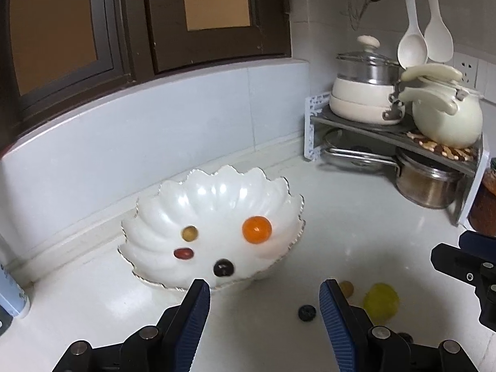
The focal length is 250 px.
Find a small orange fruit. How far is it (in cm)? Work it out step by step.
Location: (257, 227)
Opposite edges: (242, 230), (271, 230)
Size in the image = 271 - 242 = 29 px
True size ~ 4.5 cm
Depth = focal length * true size / size in the image = 250 * 4.5 / 29 = 38.8 cm
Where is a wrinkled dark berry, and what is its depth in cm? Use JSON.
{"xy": [307, 312], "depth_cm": 29.0}
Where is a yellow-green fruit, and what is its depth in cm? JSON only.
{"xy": [379, 303], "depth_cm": 26.0}
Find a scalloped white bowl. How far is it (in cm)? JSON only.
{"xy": [216, 203], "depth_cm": 46.8}
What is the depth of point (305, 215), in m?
0.456
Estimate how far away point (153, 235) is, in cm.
39.8
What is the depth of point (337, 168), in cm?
58.8
